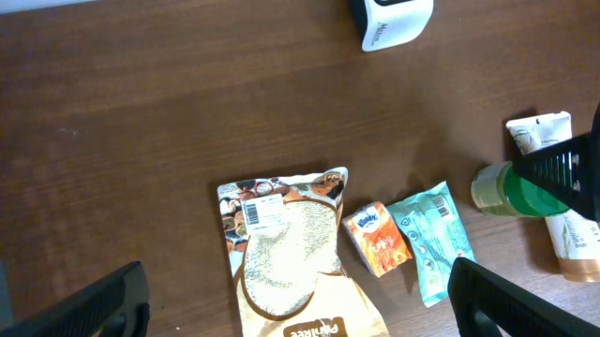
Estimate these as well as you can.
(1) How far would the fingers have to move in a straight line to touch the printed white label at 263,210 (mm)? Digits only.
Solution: 266
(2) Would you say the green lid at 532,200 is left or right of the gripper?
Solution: right
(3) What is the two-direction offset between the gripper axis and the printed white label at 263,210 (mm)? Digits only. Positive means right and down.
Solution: [-43, 128]
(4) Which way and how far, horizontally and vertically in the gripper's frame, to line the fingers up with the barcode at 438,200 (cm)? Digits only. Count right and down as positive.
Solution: [16.4, 12.1]
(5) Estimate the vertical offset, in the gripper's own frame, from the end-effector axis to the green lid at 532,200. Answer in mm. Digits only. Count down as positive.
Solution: 94
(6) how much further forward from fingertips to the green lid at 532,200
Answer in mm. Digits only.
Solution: 195
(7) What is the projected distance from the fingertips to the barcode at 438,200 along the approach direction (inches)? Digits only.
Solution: 9.4
